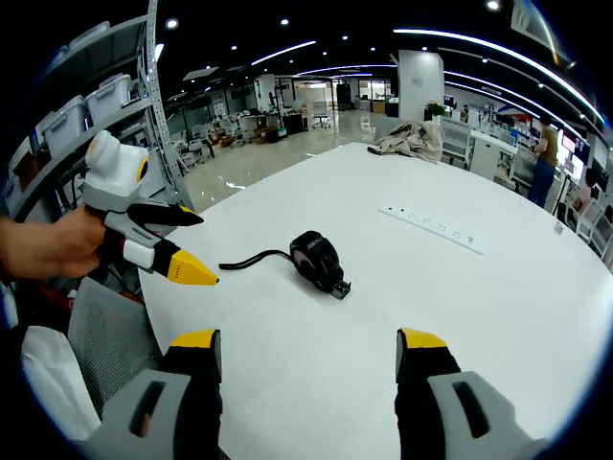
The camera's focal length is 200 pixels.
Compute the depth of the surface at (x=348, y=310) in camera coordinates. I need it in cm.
Approximately 30.1 centimeters
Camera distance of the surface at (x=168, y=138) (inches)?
Approximately 28.1 inches
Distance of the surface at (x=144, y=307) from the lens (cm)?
Approximately 31.9 centimeters
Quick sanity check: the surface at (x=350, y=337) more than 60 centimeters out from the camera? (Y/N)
N
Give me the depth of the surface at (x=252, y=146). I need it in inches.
Approximately 172.9 inches
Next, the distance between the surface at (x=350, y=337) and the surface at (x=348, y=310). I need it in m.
Approximately 0.048 meters
